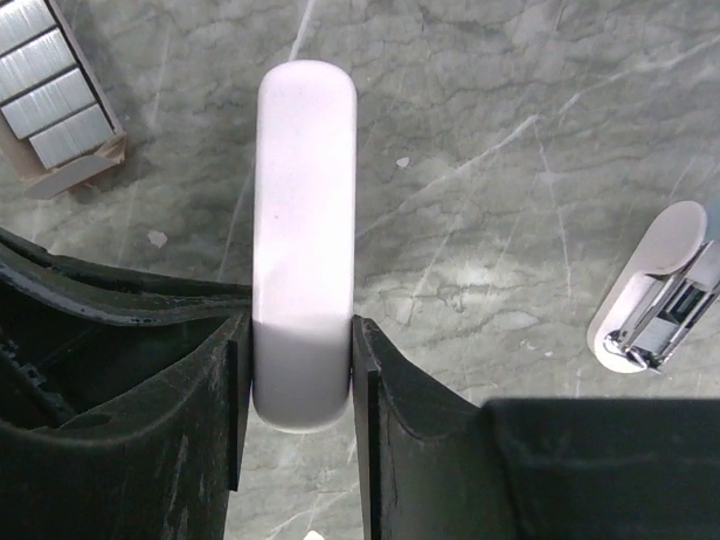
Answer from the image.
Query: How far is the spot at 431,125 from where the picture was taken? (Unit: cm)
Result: ~17.7 centimetres
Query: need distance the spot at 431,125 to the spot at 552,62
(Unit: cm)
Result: ~4.3 centimetres
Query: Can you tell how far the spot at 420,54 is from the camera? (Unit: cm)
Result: ~16.9 centimetres
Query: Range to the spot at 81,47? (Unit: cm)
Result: ~16.7 centimetres
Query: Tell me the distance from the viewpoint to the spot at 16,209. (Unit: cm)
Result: ~18.9 centimetres
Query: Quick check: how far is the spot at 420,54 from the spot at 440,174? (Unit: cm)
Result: ~4.1 centimetres
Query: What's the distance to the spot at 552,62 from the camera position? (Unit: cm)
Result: ~17.0 centimetres
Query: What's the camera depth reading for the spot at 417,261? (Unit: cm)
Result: ~19.4 centimetres
